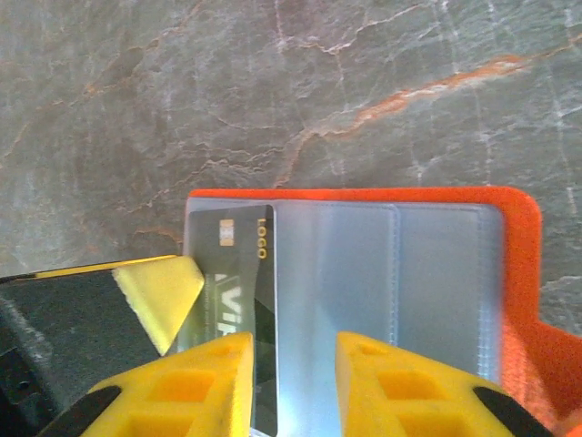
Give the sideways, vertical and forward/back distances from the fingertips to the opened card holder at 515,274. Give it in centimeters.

6.1 right, 1.5 up and 1.3 forward

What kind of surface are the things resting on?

They are on a grey, stone-look surface with rusty and pale veins.

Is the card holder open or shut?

The card holder is lying open.

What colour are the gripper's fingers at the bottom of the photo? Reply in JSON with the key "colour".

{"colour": "yellow"}

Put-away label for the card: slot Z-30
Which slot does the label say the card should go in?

The label says the card should go in slot Z-30.

